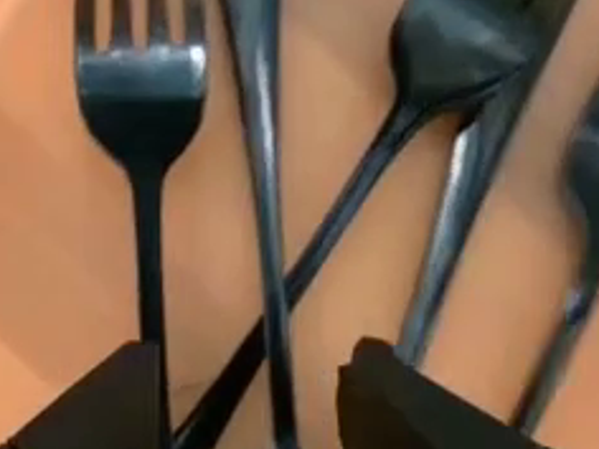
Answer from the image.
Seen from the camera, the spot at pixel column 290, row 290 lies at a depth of 17.0 cm.
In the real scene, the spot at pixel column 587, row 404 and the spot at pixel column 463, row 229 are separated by 4.4 cm, point to point.
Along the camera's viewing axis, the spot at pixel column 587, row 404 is 17.8 cm out.
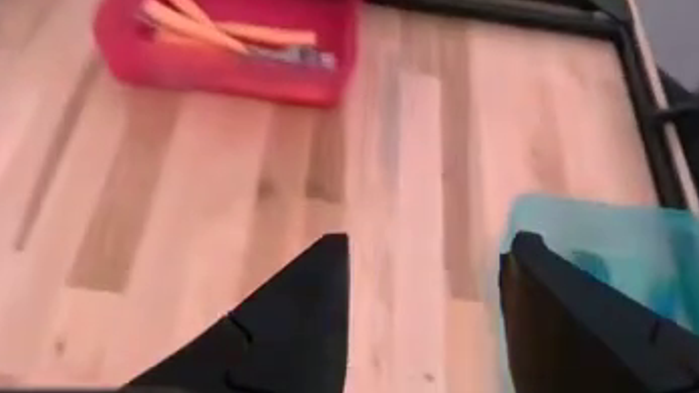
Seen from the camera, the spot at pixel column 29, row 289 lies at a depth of 52.2 cm.
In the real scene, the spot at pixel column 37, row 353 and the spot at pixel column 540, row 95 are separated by 56.1 cm, point to point.
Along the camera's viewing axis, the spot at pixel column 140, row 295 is 53.4 cm out.
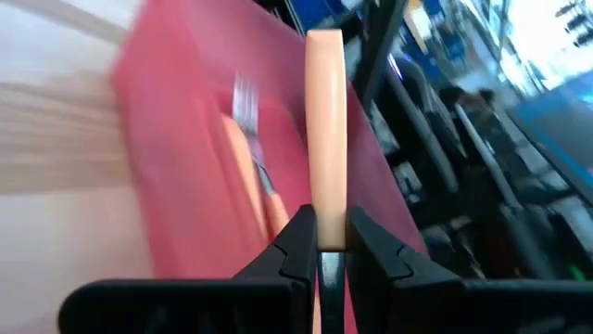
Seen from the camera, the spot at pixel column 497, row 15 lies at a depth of 320.7 cm.
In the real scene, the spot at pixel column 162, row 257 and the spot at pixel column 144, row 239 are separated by 1.2 cm, point to point.
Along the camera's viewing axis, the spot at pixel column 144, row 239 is 13.7 cm out.
